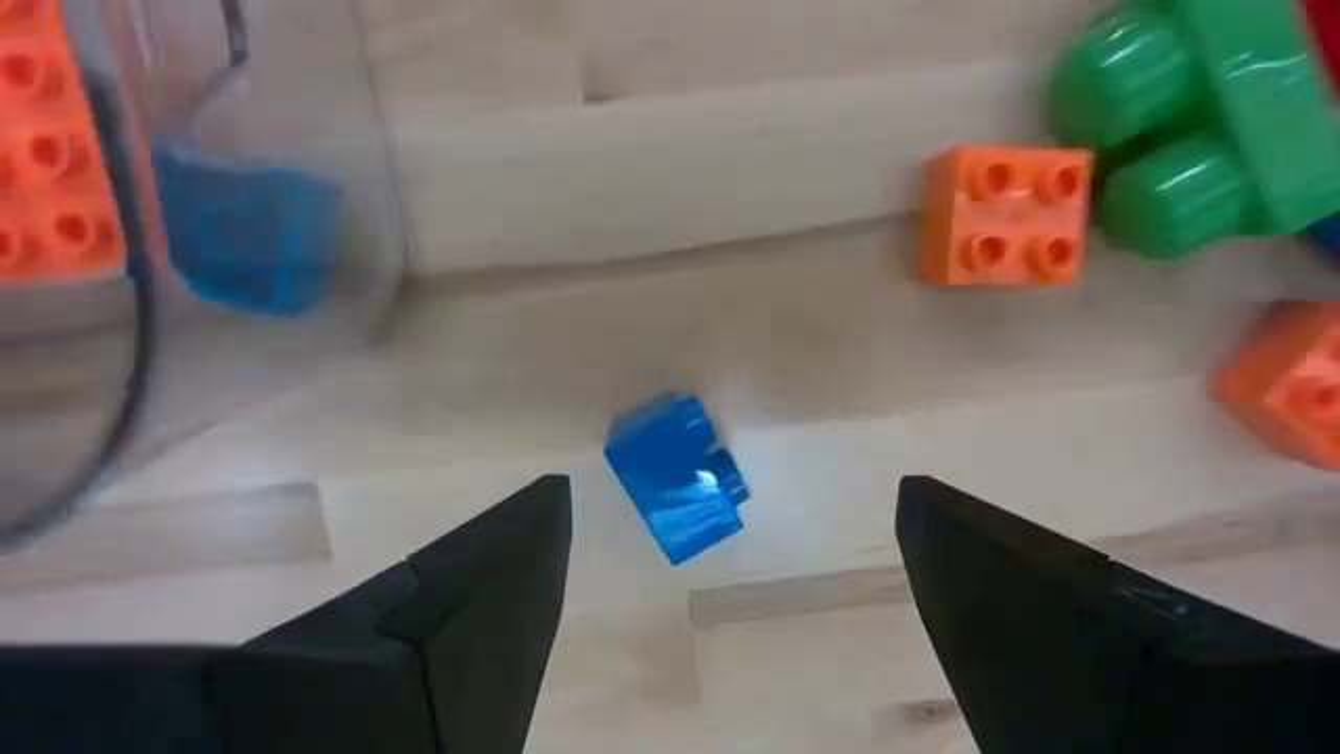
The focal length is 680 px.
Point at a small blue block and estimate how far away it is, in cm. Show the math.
Pixel: (248, 212)
Edges: (228, 304), (253, 166)
Apparent size = sqrt((253 - 228)^2 + (304 - 166)^2) = 140 px
Real size ≈ 3.0 cm
Distance from the camera = focal length * real size / apparent size = 680 * 3.0 / 140 = 14.6 cm
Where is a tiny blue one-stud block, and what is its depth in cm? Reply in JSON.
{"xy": [673, 461], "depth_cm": 15.4}
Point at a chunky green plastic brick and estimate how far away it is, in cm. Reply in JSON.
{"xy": [1188, 86], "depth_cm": 14.6}
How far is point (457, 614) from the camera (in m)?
0.07
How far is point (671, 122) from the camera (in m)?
0.17
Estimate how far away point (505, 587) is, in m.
0.08
